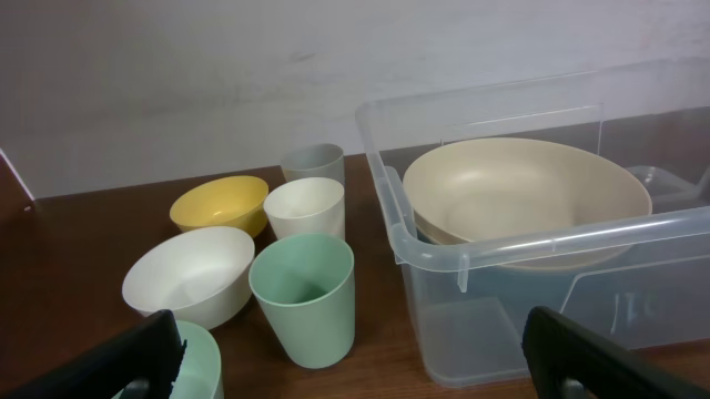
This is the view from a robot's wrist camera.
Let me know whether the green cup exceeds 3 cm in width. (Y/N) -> Y
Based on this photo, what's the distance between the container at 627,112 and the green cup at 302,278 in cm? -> ~41.8 cm
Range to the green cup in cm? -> ~29.6 cm
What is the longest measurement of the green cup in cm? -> ~9.7 cm
